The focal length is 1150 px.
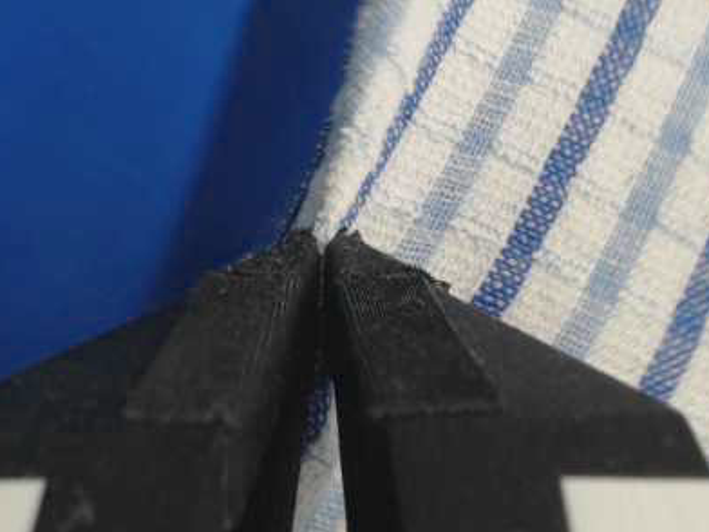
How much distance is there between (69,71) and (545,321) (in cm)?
8.3

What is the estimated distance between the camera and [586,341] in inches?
5.89

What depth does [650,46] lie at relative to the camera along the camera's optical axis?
0.178m

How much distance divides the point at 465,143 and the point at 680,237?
0.035 metres

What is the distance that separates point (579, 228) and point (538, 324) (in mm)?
16

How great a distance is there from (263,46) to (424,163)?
3.3 centimetres

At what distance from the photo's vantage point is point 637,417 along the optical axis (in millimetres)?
74

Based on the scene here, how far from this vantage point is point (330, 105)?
0.177 m

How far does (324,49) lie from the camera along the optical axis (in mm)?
180

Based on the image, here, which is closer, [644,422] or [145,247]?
[644,422]

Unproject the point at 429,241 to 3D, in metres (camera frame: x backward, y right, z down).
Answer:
(-0.169, 0.011, -0.004)

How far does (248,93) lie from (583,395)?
0.111 meters

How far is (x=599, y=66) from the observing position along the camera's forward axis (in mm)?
176

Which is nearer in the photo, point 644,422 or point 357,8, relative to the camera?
point 644,422

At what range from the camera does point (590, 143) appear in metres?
0.174

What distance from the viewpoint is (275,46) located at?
0.592ft

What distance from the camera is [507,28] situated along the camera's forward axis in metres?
0.177

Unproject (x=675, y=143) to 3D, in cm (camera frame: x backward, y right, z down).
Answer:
(-17.5, 4.9, -1.8)

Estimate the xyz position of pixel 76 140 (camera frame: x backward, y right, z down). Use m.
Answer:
(-0.178, -0.043, -0.020)

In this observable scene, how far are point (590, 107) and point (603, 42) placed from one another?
0.011m
